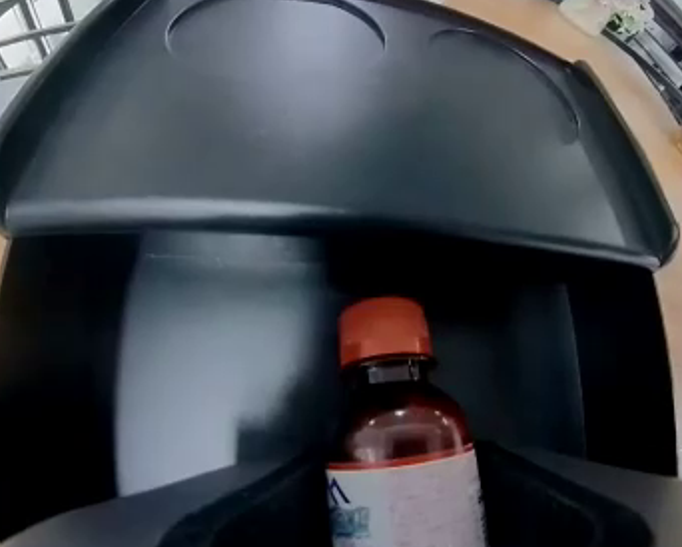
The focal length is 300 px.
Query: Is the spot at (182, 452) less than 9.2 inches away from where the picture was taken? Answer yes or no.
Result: Yes
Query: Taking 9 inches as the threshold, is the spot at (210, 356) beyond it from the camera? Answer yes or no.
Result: No
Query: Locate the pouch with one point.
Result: This photo doesn't show any pouch.
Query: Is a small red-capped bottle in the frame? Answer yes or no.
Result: Yes
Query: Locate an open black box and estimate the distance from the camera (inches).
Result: (314, 158), 3.1 inches
